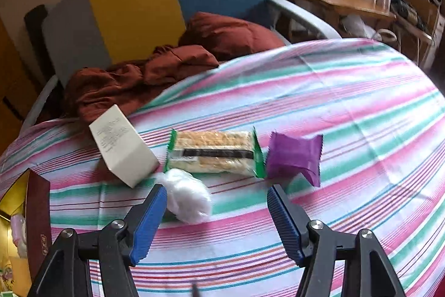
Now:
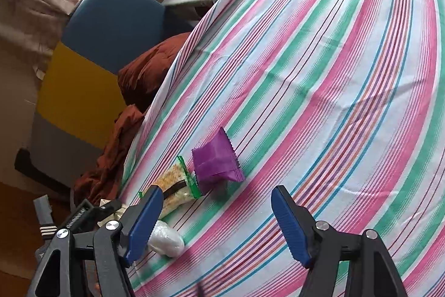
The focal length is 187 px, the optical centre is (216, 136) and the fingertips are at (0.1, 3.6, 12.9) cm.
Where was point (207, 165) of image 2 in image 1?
[296, 155]
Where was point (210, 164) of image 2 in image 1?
[302, 156]
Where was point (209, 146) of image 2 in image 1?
[302, 141]
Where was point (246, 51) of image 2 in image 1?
[343, 94]
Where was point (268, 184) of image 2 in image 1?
[326, 202]
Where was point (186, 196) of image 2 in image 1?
[247, 169]
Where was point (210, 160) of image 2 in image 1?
[303, 153]
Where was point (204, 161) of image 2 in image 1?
[290, 149]
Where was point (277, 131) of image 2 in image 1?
[347, 167]
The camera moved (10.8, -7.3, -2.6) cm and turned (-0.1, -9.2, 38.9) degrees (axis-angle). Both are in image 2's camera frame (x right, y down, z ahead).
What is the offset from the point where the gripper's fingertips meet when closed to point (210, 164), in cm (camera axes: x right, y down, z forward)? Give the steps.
In image 1: (302, 156)
Lens distortion: small
With the camera's turn undone = (302, 156) rotated by (0.1, 9.2, -38.9) degrees = (332, 83)
Parallax in x = 332 - 210 = 122 px
Pixels from centre = 332 - 216 = 116 px
Depth = (focal length * move right - pixels from centre * move ahead) / parallax = (187 * 10.8 - 116 * (-2.6)) / 122 = (2019.6 - (-301.6)) / 122 = 2321.2 / 122 = 19.0 cm
Right of the camera = (x - centre x) * depth / focal length = (210 - 216) * 19.0 / 187 = -0.6 cm
Down from the camera = (y - centre y) * depth / focal length = (164 - 136) * 19.0 / 187 = 2.8 cm
Offset = (right, down, depth) - fingertips = (-0.6, 2.8, 19.0) - (0.1, 3.6, 12.9) = (-0.7, -0.8, 6.1) cm
Between the fingers? no
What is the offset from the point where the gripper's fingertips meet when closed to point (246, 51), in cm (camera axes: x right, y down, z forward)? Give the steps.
In image 1: (343, 94)
Lens distortion: too large to triangulate
Estimated depth ≈ 23.7 cm
Right of the camera ≈ 4.1 cm
Down from the camera ≈ -11.9 cm
Offset = (right, down, depth) - fingertips = (4.1, -11.9, 23.7) - (0.1, 3.6, 12.9) = (4.0, -15.5, 10.8) cm
Between the fingers? no
